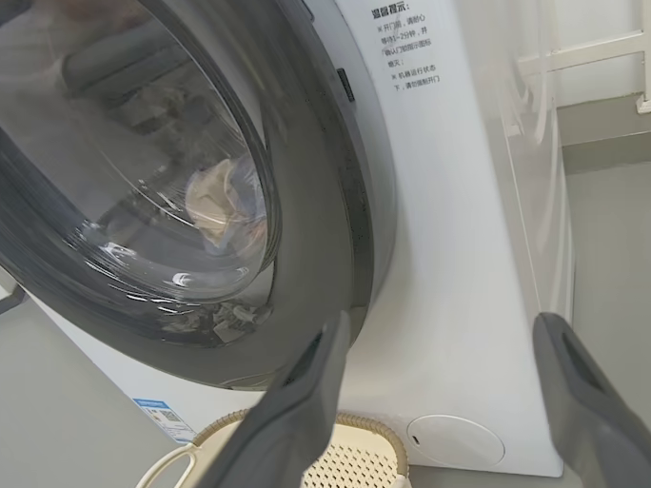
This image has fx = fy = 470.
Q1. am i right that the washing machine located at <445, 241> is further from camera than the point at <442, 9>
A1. Yes.

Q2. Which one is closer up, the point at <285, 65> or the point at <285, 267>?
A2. The point at <285, 65>, I think.

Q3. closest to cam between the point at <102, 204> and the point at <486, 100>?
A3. It's the point at <486, 100>.

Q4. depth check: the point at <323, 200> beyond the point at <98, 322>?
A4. No.

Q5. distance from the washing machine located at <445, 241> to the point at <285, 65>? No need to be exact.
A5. Close to 15cm.

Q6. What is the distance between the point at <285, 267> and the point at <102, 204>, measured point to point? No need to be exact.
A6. Just about 27cm.

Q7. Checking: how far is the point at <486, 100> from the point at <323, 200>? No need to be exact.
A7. It comes to 11cm.

